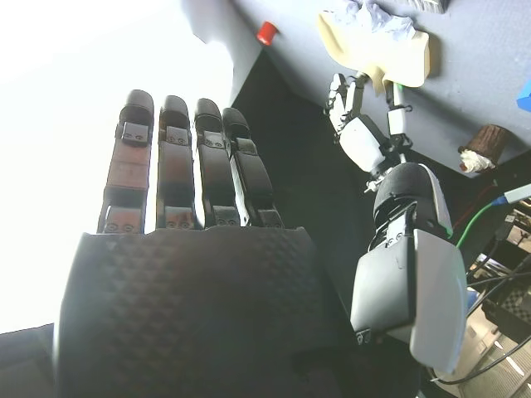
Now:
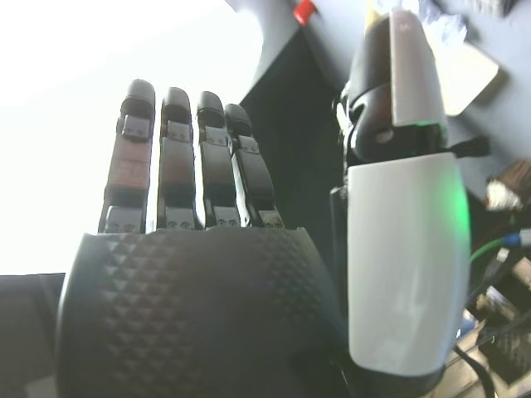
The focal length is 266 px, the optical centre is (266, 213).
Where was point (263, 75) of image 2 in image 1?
[238, 95]
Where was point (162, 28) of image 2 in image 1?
[141, 68]
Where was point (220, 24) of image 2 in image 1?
[192, 56]
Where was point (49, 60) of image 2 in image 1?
[43, 114]
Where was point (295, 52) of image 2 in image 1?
[262, 71]
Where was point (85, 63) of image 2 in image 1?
[76, 111]
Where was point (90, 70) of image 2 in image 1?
[81, 117]
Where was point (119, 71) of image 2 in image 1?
[108, 114]
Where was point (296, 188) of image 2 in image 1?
[287, 194]
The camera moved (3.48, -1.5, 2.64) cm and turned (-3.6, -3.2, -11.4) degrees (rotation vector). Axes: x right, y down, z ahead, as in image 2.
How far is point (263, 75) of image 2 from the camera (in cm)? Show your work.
In image 1: (238, 95)
Lens distortion: small
With the camera's turn undone = (238, 95) rotated by (3.6, 3.2, 11.4) degrees = (278, 73)
Shift in x = 278 - 263 = 15 px
Pixels from centre = 278 - 266 = 12 px
Depth = (focal length * move right - pixels from centre * move ahead) / shift = (266 * 3.48 - 12 * 2.64) / 15 = (925.68 - 31.68) / 15 = 894 / 15 = 59.6 cm
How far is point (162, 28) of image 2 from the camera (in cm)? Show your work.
In image 1: (141, 68)
Lens distortion: too large to triangulate
Depth by eye: about 42.3 cm
